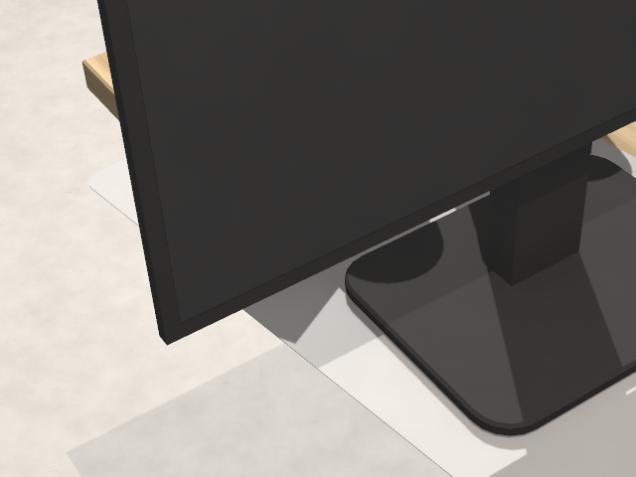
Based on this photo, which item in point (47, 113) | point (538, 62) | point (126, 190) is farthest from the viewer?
point (47, 113)

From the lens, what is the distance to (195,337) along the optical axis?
205.0cm

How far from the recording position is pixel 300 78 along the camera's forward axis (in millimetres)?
561

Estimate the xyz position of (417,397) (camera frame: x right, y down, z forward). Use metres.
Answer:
(0.057, 0.091, 0.717)

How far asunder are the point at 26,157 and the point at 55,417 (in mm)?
692

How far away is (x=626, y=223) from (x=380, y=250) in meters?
0.161

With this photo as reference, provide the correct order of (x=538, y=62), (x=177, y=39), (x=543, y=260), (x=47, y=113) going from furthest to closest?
(x=47, y=113) > (x=543, y=260) > (x=538, y=62) > (x=177, y=39)

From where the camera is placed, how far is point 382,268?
30.92 inches

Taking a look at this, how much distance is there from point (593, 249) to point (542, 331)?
0.082 m

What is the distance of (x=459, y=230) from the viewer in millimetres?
810

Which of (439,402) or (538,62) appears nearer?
(538,62)

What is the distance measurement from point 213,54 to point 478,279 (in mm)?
305

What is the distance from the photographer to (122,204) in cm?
86.2

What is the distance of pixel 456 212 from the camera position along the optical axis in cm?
82.3

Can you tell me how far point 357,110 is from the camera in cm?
59.3

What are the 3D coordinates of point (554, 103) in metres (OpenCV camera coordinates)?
(0.128, -0.073, 0.675)

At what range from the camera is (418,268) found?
2.571 ft

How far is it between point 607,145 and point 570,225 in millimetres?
141

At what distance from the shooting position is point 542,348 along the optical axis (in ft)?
2.387

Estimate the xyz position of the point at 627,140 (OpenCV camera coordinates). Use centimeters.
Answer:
(22.1, -7.0, 89.0)

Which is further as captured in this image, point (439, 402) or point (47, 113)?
point (47, 113)

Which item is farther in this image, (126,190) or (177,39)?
(126,190)

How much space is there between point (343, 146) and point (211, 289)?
0.309ft
